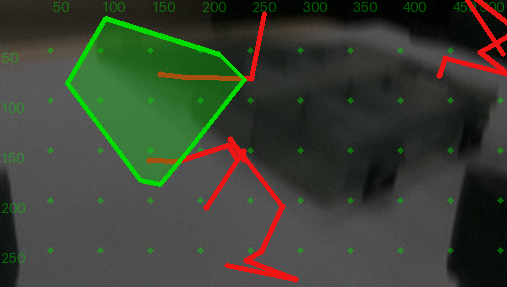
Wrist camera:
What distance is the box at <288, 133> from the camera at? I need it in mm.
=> 270 mm
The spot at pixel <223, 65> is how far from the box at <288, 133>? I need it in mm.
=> 94 mm
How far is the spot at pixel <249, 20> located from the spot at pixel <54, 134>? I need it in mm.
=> 1390 mm
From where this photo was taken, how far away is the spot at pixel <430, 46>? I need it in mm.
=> 649 mm
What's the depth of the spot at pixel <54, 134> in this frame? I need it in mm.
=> 282 mm
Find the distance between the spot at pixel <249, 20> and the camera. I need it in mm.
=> 1607 mm
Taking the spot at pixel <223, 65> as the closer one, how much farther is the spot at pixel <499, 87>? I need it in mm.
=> 200 mm
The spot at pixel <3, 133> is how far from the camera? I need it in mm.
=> 271 mm
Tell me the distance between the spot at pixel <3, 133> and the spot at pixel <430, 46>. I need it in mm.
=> 548 mm
